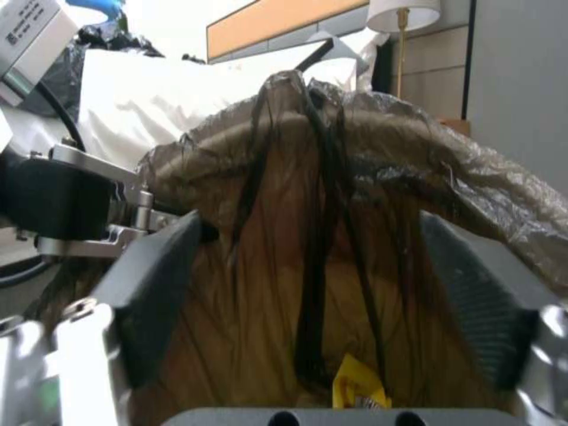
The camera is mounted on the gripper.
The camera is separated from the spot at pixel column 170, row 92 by 0.72 m.
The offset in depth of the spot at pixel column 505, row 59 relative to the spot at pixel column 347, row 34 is -0.47 m.
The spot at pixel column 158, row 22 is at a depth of 3.21 m.
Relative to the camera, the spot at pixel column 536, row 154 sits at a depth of 1.16 m.
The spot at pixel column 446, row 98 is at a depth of 1.35 m.
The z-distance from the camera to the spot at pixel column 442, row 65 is 1.34 m.
